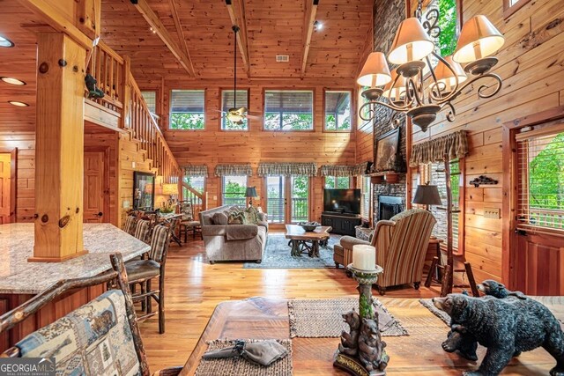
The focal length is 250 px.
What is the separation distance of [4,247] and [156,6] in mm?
6750

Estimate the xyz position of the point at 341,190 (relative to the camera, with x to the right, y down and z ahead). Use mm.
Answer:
(1782, 79, 7398)

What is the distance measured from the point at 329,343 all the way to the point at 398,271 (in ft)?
9.06

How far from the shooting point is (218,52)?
737cm

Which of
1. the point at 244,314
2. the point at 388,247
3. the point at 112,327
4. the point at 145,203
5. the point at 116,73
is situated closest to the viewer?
the point at 112,327

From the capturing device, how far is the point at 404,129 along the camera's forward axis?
16.4ft

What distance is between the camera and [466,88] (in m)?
3.30

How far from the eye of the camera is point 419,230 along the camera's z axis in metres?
3.19

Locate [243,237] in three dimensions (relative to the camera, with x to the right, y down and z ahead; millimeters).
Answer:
(-705, 908, 4543)

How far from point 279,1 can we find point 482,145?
584 centimetres

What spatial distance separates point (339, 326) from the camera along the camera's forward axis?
108 cm

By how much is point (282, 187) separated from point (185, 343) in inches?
240

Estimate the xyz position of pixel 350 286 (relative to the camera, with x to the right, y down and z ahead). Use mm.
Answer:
(967, 1398, 3498)

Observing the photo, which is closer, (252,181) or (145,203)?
(145,203)

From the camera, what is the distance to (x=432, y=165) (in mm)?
4098

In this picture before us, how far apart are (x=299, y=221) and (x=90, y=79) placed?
6876 millimetres

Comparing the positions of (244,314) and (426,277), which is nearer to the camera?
(244,314)

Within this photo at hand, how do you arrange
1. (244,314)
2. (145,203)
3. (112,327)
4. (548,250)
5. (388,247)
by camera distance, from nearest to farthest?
1. (112,327)
2. (244,314)
3. (548,250)
4. (388,247)
5. (145,203)

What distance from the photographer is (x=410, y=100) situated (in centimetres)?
226

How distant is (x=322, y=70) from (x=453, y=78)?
5999 mm

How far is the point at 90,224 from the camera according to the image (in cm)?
307

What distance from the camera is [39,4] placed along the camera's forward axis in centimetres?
139

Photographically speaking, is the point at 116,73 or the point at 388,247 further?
the point at 116,73
